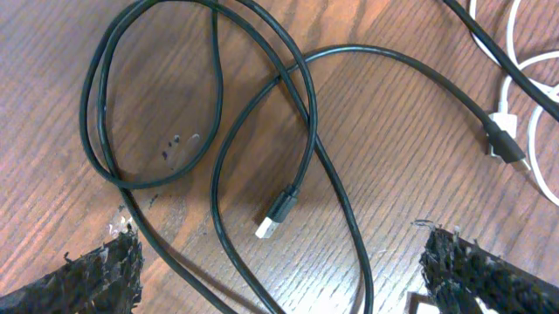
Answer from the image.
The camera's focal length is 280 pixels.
What's the distance from the claw tips to the plug near (286,200)? Tell me briefly.
About 7cm.

